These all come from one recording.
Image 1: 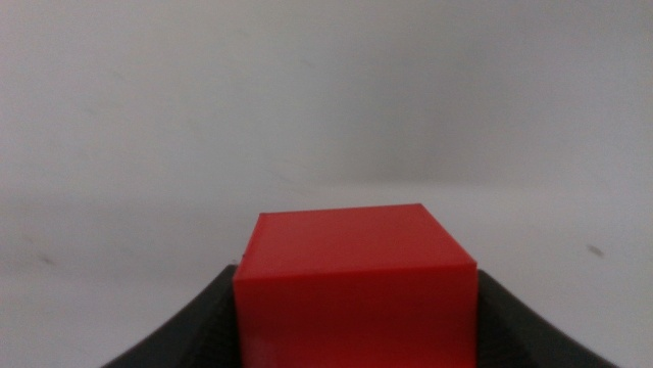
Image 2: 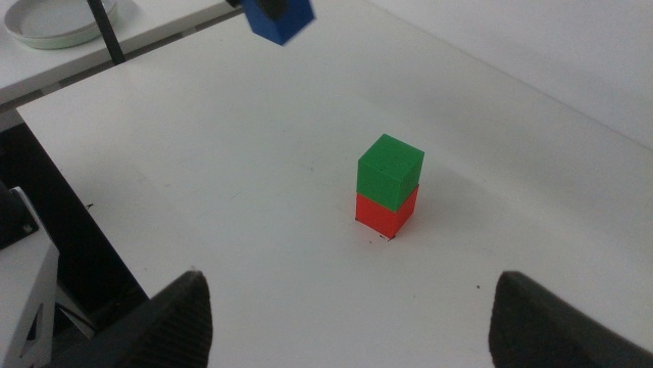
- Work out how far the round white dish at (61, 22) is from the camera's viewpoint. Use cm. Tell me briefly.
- Depth: 80.8 cm.
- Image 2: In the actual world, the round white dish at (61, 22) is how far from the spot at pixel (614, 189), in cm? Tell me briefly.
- 89.6 cm or so.
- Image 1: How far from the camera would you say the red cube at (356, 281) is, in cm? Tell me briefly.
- About 10.1 cm from the camera.
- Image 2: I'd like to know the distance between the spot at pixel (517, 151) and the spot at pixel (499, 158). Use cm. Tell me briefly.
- They're about 3.3 cm apart.
